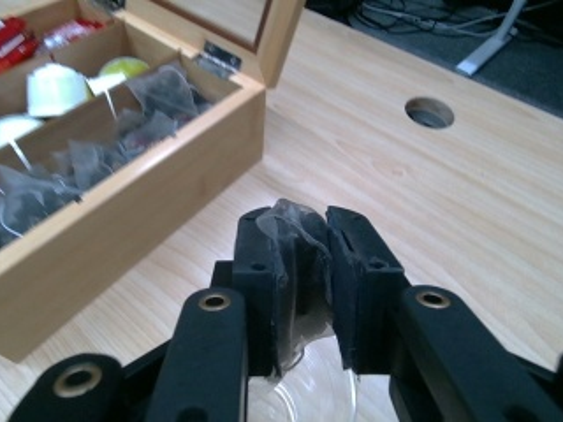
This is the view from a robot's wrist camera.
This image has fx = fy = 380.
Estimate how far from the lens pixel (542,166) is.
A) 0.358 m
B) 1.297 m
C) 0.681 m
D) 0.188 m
A
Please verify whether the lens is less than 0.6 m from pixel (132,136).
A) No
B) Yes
B
